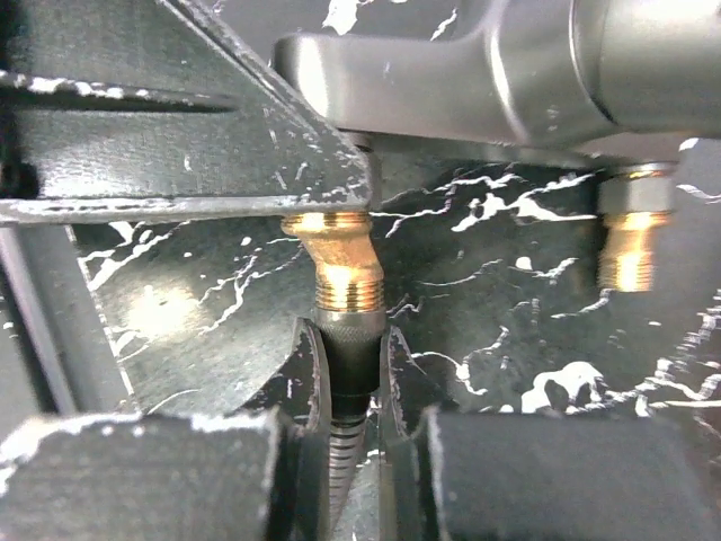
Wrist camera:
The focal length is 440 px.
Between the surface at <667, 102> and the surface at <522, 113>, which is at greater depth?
the surface at <522, 113>

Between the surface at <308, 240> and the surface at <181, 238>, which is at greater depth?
the surface at <181, 238>

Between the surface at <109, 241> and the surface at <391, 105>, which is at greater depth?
the surface at <109, 241>

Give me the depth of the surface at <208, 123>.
4 inches

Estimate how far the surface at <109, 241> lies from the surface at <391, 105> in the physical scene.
7 inches

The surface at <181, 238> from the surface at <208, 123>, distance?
5 inches

